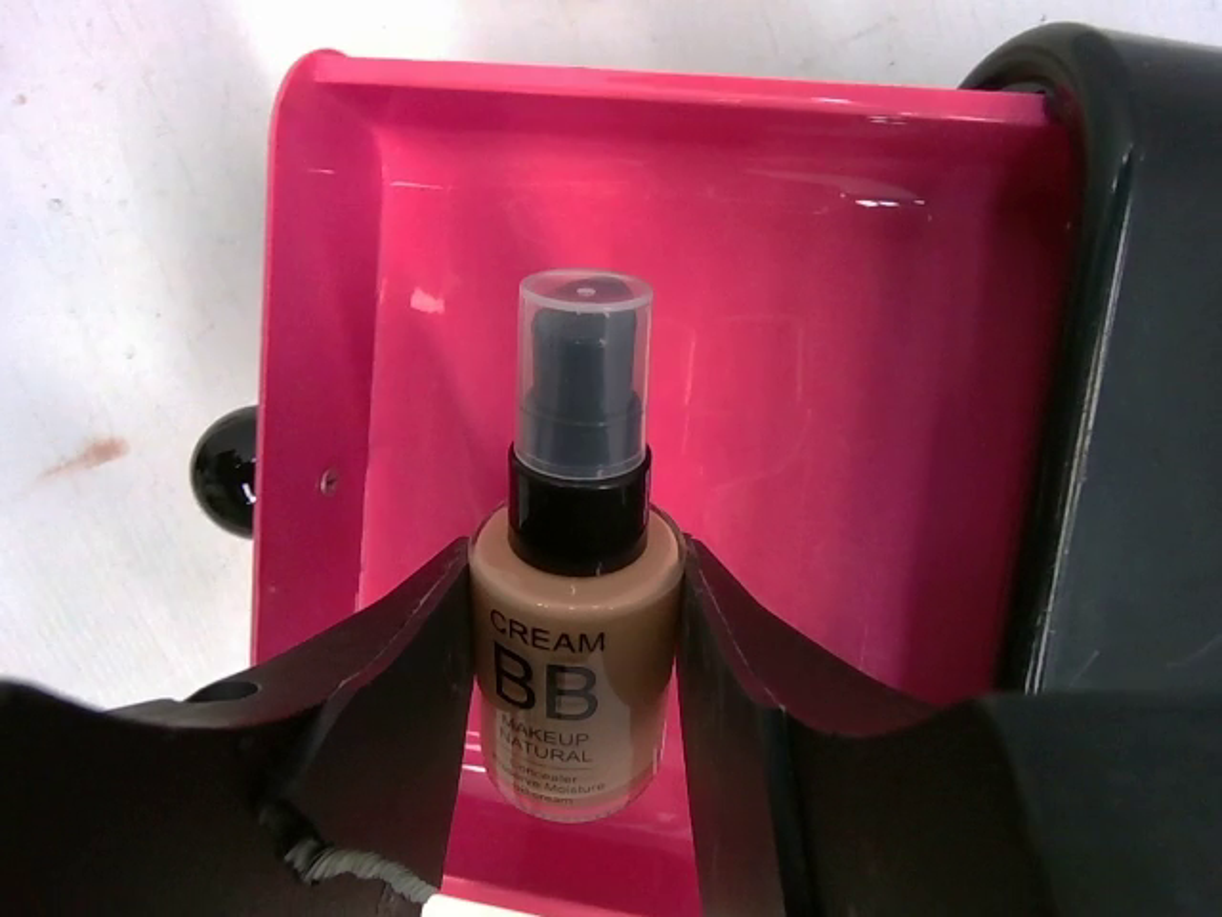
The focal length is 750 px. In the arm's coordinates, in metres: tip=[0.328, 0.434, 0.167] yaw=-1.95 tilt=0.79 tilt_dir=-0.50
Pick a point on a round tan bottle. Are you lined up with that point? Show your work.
Round tan bottle: at (573, 660)
Spot straight below the gripper: (579, 553)
Gap right in the image ≈ -0.004 m
Gap up in the image ≈ -0.009 m
Image right, in the arm's axes = (cos(yaw), sin(yaw)) = (cos(-1.95), sin(-1.95)) = (-0.370, -0.929)
Image up, in the arm's axes = (-sin(yaw), cos(yaw)) = (0.929, -0.370)
Move = gap right × image right + gap up × image up = -0.004 × (-0.370, -0.929) + (-0.009) × (0.929, -0.370) = (-0.007, 0.007) m
Target = tip + move = (0.328, 0.434) + (-0.007, 0.007) = (0.321, 0.441) m
Distance to move = √((-0.007)² + 0.007²) = 0.010 m
Lined up (within 0.02 m)? 0.010 < 0.02, so yes
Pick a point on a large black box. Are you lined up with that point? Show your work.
Large black box: at (1127, 344)
Spot straight below the gripper: (579, 553)
Gap right in the image ≈ 0.079 m
Gap up in the image ≈ 0.039 m
Image right, in the arm's axes = (cos(yaw), sin(yaw)) = (cos(-1.95), sin(-1.95)) = (-0.370, -0.929)
Image up, in the arm's axes = (-sin(yaw), cos(yaw)) = (0.929, -0.370)
Move = gap right × image right + gap up × image up = 0.079 × (-0.370, -0.929) + 0.039 × (0.929, -0.370) = (0.007, -0.088) m
Target = tip + move = (0.328, 0.434) + (0.007, -0.088) = (0.335, 0.346) m
Distance to move = √(0.007² + (-0.088)²) = 0.088 m
Lined up (within 0.02 m)? 0.088 ≥ 0.02, so no
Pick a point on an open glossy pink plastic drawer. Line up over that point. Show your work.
Open glossy pink plastic drawer: at (841, 383)
Spot straight below the gripper: (579, 553)
Gap right in the image ≈ 0.058 m
Gap up in the image ≈ 0.034 m
Image right, in the arm's axes = (cos(yaw), sin(yaw)) = (cos(-1.95), sin(-1.95)) = (-0.370, -0.929)
Image up, in the arm's axes = (-sin(yaw), cos(yaw)) = (0.929, -0.370)
Move = gap right × image right + gap up × image up = 0.058 × (-0.370, -0.929) + 0.034 × (0.929, -0.370) = (0.010, -0.066) m
Target = tip + move = (0.328, 0.434) + (0.010, -0.066) = (0.338, 0.368) m
Distance to move = √(0.010² + (-0.066)²) = 0.067 m
Lined up to begin with (within 0.02 m)? 0.067 ≥ 0.02, so no
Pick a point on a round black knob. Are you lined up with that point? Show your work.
Round black knob: at (222, 469)
Spot straight below the gripper: (579, 553)
Gap right in the image ≈ -0.076 m
Gap up in the image ≈ 0.015 m
Image right, in the arm's axes = (cos(yaw), sin(yaw)) = (cos(-1.95), sin(-1.95)) = (-0.370, -0.929)
Image up, in the arm's axes = (-sin(yaw), cos(yaw)) = (0.929, -0.370)
Move = gap right × image right + gap up × image up = -0.076 × (-0.370, -0.929) + 0.015 × (0.929, -0.370) = (0.042, 0.065) m
Target = tip + move = (0.328, 0.434) + (0.042, 0.065) = (0.370, 0.499) m
Distance to move = √(0.042² + 0.065²) = 0.077 m
Lined up (within 0.02 m)? 0.077 ≥ 0.02, so no
